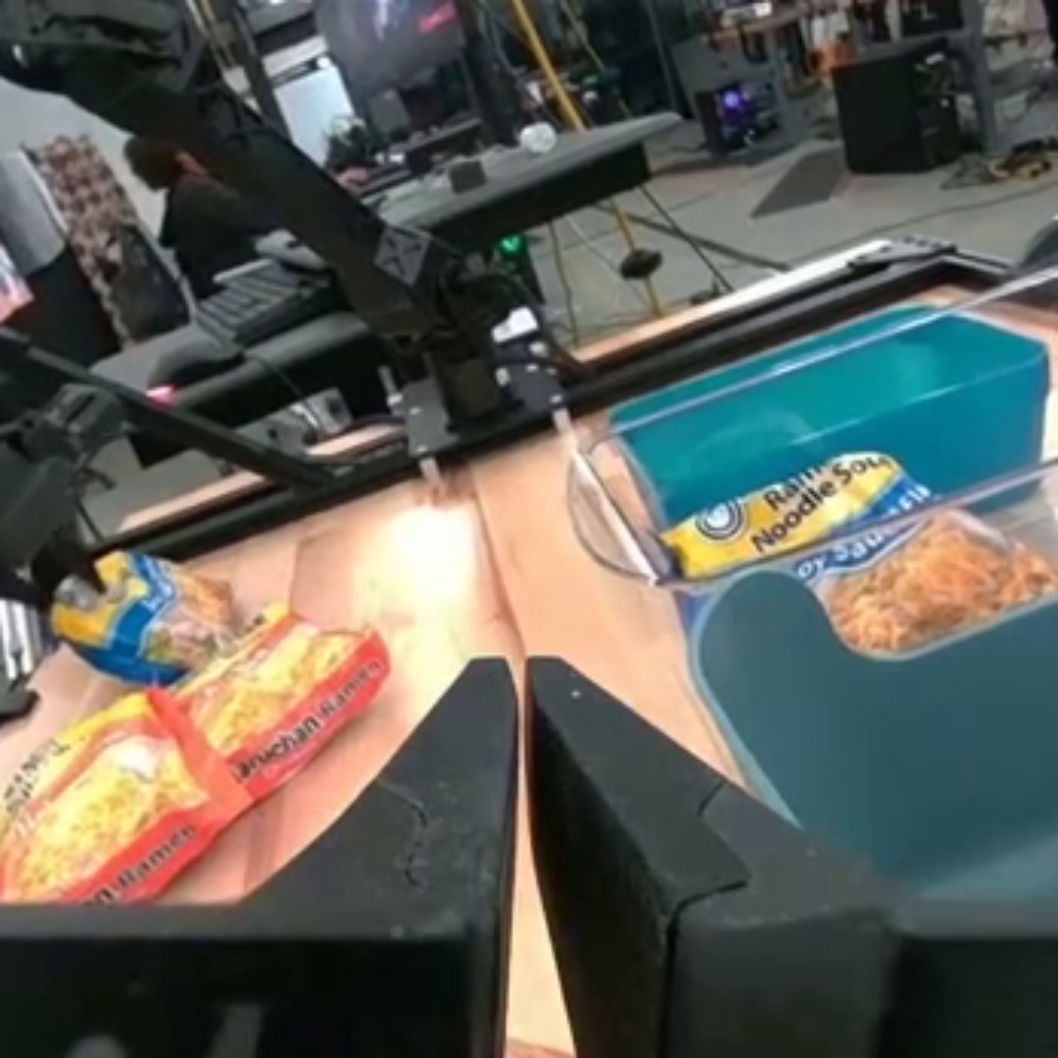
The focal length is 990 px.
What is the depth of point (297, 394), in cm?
107.5
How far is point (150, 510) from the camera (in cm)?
88.5
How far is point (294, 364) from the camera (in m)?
1.065
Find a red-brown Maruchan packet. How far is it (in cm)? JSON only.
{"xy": [272, 699], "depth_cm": 46.0}
